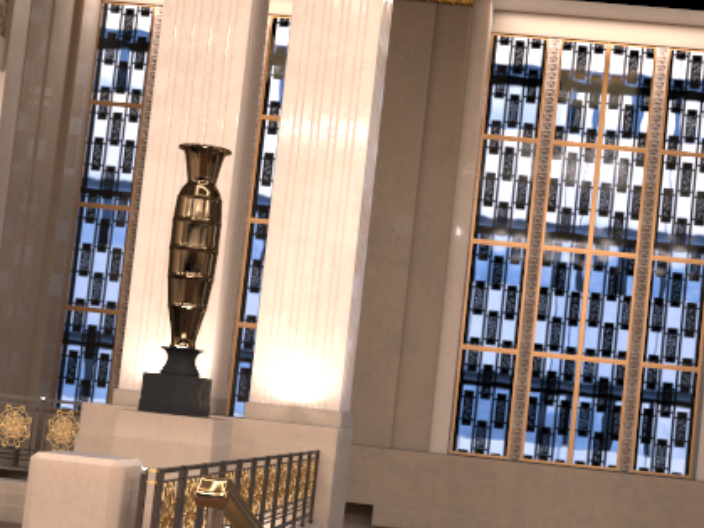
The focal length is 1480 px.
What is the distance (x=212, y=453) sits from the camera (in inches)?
382

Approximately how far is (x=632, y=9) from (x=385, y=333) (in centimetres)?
502

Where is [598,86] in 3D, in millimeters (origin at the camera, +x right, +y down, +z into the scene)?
(3126, -2237, 18670)

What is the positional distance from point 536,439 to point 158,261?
26.5 feet

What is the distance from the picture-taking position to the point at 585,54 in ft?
61.5

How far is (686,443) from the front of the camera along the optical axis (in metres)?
18.1

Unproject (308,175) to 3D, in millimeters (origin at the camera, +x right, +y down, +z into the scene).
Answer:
(-332, -676, 11436)

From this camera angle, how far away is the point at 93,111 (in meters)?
19.4

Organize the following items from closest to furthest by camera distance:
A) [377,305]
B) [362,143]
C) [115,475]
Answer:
[115,475] < [362,143] < [377,305]

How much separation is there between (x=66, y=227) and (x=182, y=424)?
965cm

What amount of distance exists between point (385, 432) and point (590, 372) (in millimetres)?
2693

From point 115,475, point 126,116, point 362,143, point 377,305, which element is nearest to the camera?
point 115,475

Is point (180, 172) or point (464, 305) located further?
point (464, 305)

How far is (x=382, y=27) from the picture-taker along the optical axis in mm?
11641

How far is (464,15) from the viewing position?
1834 cm

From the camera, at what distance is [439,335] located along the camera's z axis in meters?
17.9

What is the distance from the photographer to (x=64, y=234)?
1889 centimetres

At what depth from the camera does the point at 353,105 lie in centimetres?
1146

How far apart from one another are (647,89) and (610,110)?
529 mm

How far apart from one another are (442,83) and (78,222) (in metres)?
5.03

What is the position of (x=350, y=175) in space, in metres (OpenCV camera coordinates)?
(-0.01, -0.68, 11.41)

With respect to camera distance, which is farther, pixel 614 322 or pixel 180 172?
pixel 614 322

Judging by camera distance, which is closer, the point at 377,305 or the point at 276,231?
the point at 276,231
